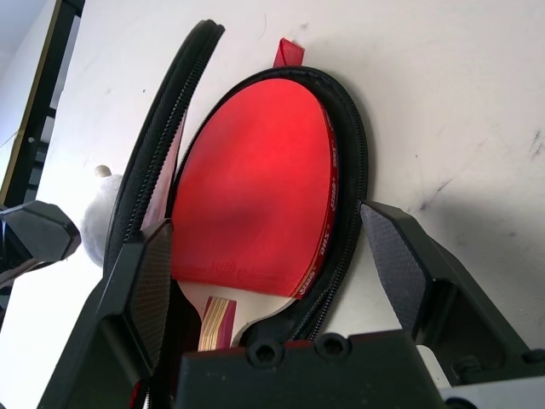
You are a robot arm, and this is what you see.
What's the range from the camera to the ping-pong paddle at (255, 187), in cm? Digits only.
22.8
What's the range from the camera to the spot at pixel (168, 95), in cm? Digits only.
13.6
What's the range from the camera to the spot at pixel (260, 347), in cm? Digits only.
6.7
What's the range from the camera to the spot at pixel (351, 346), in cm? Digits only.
6.5
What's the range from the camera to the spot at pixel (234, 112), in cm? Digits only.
26.1
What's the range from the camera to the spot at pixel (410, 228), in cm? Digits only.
10.2
